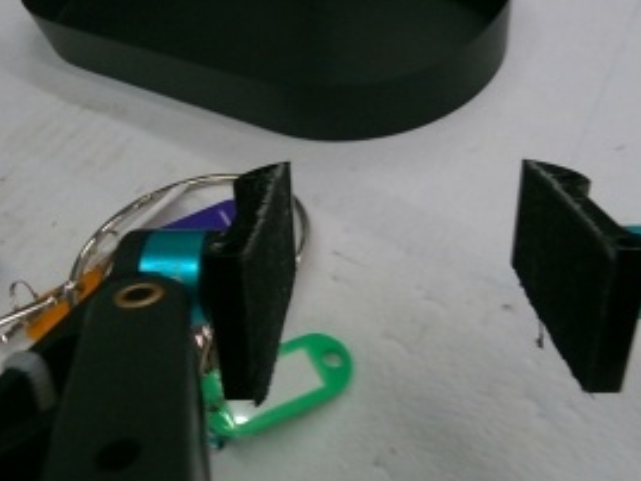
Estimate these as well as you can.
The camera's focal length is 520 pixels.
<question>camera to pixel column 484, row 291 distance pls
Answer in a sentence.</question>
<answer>From the lens, pixel column 484, row 291 is about 6.7 inches away.</answer>
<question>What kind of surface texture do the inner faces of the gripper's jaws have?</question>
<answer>rough and grainy</answer>
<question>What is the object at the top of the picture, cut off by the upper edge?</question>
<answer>a black tray with rounded ends</answer>
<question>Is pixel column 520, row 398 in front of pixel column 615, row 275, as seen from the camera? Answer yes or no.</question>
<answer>no</answer>
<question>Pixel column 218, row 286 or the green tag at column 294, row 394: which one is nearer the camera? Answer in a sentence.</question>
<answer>Comparing pixel column 218, row 286 with the green tag at column 294, row 394, the nearer to the camera is pixel column 218, row 286.</answer>
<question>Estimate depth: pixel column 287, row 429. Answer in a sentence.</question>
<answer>The range from the camera to pixel column 287, row 429 is 6.2 inches.</answer>
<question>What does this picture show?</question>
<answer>A gripper's two open black jaws are above a white surface with a ring of colourful key tags and a dark tray.</answer>
